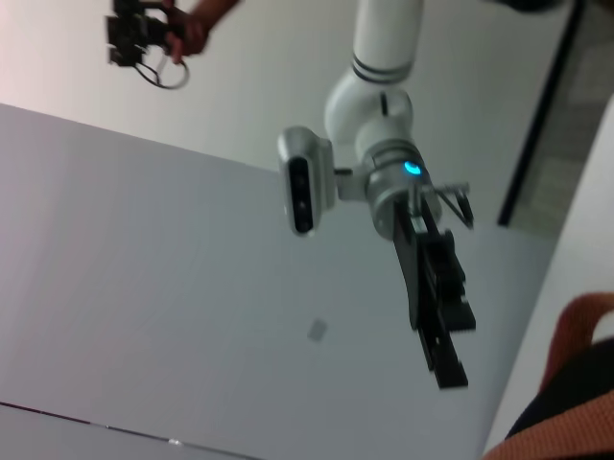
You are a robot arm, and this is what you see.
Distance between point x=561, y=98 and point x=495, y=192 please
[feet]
1.7
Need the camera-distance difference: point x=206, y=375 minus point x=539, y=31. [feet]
-6.3
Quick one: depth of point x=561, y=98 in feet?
9.1
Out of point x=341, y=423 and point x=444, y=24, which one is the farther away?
point x=444, y=24
